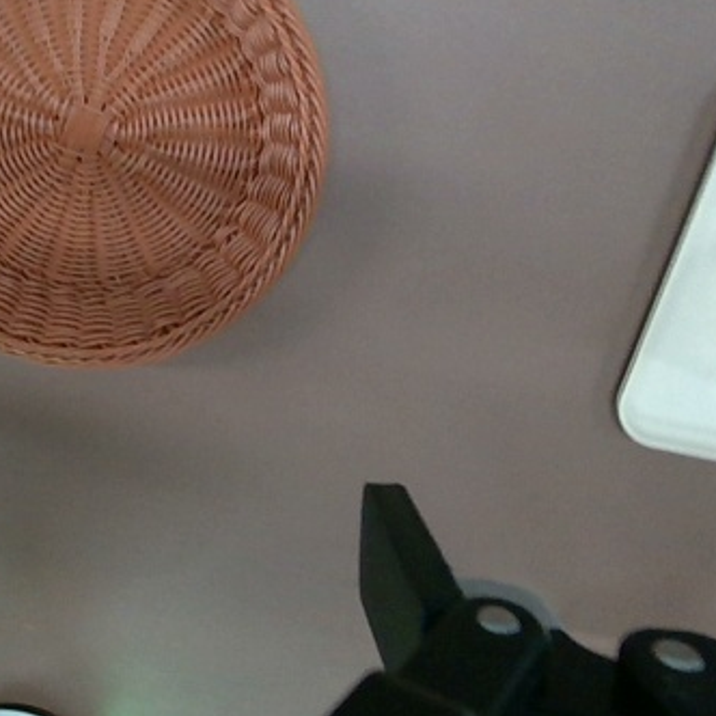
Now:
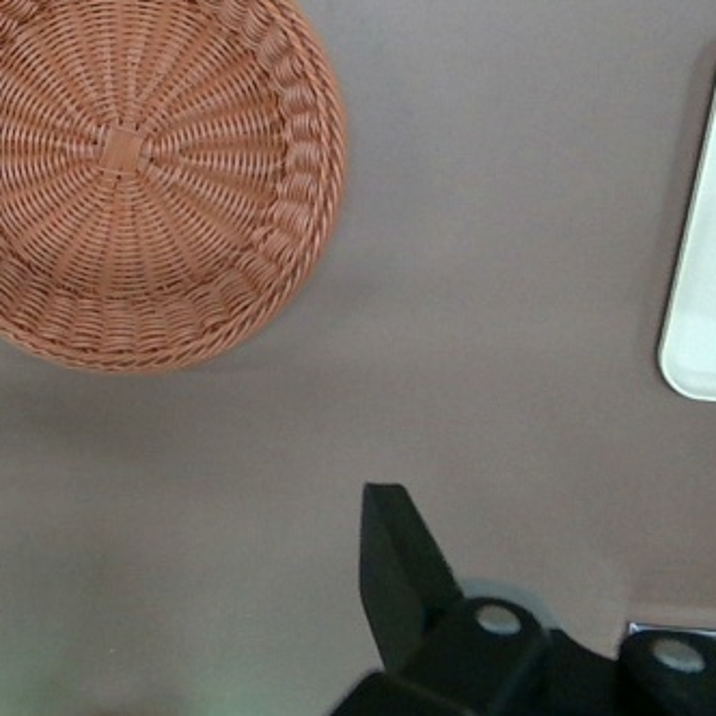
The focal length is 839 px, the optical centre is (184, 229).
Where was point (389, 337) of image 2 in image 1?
[346, 351]
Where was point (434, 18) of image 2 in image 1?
[438, 23]
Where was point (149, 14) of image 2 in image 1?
out of view
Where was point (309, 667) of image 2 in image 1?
[226, 660]
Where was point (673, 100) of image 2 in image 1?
[676, 140]
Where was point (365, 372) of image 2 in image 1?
[317, 383]
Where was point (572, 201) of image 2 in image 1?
[554, 233]
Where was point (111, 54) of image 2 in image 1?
[82, 24]
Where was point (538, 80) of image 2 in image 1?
[538, 103]
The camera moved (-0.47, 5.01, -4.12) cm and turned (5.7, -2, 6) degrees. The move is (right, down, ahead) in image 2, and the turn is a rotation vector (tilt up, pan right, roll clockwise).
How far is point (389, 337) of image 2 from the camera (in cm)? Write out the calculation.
Same point in image 1: (346, 351)
Lens distortion: small
Without the rotation = (346, 351) rotated by (-5.7, 2, -6) degrees = (397, 419)
Parallax in y = 419 - 337 = 82 px
Pixels from centre = 419 - 229 = 190 px
Depth = (focal length × move down - pixels from centre × move ahead) / parallax = (839 × 5.01 - 190 × (-4.12)) / 82 = (4203.39 - (-782.8)) / 82 = 4986.19 / 82 = 60.8 cm
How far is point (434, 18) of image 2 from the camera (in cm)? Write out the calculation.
Same point in image 1: (438, 23)
Lens distortion: small
Without the rotation = (438, 23) rotated by (-5.7, 2, -6) degrees = (446, 81)
Parallax in y = 81 - 18 = 63 px
Pixels from centre = 81 - 229 = -148 px
Depth = (focal length × move down - pixels from centre × move ahead) / parallax = (839 × 5.01 - (-148) × (-4.12)) / 63 = (4203.39 - 609.76) / 63 = 3593.63 / 63 = 57.0 cm
